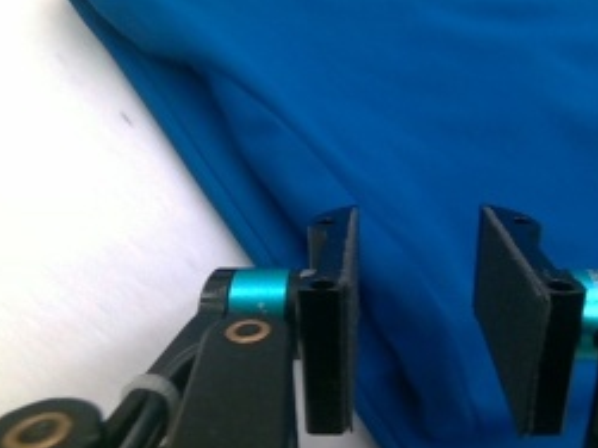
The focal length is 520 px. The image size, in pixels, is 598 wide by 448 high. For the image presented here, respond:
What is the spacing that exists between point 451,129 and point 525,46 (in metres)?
0.049

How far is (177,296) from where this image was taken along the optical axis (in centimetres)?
13.2

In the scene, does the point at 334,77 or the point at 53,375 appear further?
the point at 334,77

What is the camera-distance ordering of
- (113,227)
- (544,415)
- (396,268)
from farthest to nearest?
1. (113,227)
2. (396,268)
3. (544,415)

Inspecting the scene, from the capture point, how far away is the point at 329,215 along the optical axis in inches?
3.85

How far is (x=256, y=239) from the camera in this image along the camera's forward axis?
0.120m

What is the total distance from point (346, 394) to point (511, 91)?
0.127 meters

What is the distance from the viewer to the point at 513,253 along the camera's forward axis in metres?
0.082

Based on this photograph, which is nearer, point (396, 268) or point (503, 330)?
point (503, 330)

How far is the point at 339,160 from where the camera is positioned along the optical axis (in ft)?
0.442

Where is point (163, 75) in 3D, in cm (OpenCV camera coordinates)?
(-3.7, -4.1, 15.1)

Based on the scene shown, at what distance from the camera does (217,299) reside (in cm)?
8.3

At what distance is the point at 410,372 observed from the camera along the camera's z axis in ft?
0.352

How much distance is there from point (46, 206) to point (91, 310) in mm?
32

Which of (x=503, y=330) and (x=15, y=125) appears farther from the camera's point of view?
(x=15, y=125)

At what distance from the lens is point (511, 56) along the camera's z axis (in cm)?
17.0

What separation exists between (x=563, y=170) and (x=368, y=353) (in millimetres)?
93

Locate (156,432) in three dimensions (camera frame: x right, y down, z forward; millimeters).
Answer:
(-17, 26, 65)

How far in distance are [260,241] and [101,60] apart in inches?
3.36

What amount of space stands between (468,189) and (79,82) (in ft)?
0.382

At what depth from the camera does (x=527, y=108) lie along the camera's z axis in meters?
0.162

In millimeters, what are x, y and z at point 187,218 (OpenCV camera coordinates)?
(-29, -1, 142)

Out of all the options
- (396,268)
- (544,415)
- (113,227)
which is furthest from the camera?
(113,227)
